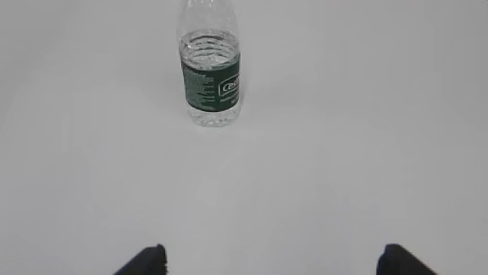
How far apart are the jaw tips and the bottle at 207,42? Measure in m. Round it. Roughly 0.31 meters.
